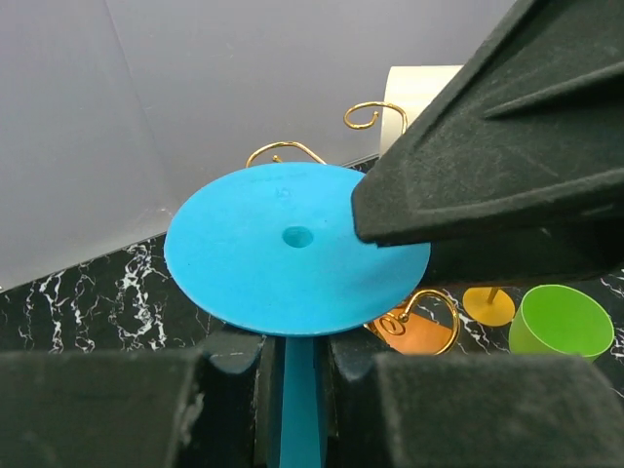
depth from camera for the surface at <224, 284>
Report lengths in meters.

0.092

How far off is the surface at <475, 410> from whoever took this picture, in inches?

1.2

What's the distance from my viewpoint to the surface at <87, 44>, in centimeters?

54.8

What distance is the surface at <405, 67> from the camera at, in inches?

24.8

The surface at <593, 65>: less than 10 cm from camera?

yep

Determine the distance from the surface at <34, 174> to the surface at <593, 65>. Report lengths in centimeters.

74.4

